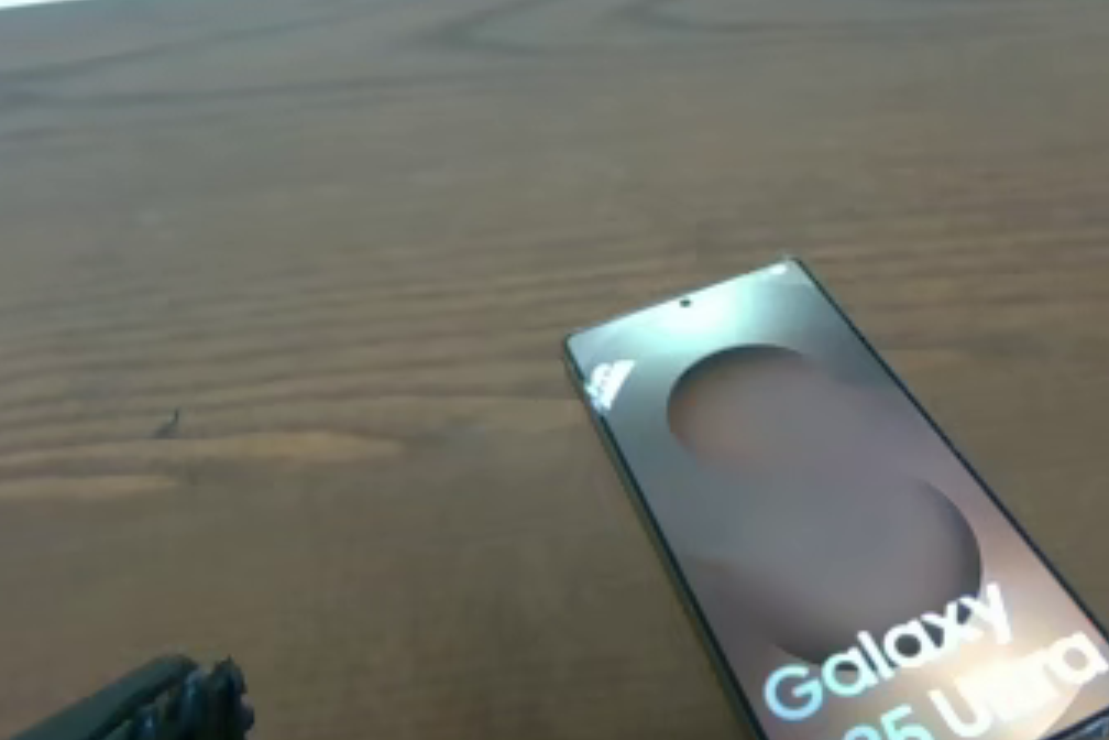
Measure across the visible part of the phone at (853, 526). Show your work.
Real size ≈ 7.7 cm
Endpoints: (691, 608), (968, 469)
Size in pixels = √((968 − 691)² + (608 − 469)²) = 310 px
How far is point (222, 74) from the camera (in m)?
0.467
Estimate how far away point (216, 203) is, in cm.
39.0
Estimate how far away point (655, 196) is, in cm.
37.4
